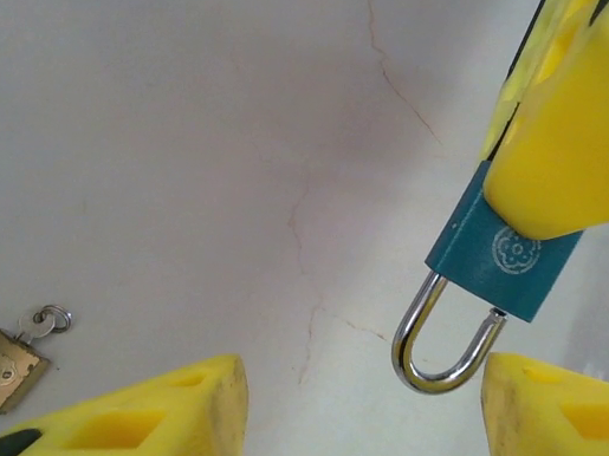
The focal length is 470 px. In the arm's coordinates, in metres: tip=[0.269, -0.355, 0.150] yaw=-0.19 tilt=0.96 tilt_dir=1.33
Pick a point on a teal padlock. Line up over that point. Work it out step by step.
Teal padlock: pixel (504, 254)
Spot straight below the gripper: (342, 427)
Gap right in the image ≈ 0.027 m
Gap up in the image ≈ 0.020 m
Image right, in the arm's axes = (cos(yaw), sin(yaw)) = (cos(-0.19), sin(-0.19)) = (0.982, -0.189)
Image up, in the arm's axes = (-sin(yaw), cos(yaw)) = (0.189, 0.982)
Move = gap right * image right + gap up * image up = 0.027 * (0.982, -0.189) + 0.020 * (0.189, 0.982) = (0.030, 0.015) m
Target = tip + move = (0.269, -0.355) + (0.030, 0.015) = (0.299, -0.340) m
Distance to move = sqrt(0.030^2 + 0.015^2) = 0.034 m
Lined up before moving (within 0.02 m)? 0.034 >= 0.02, so no
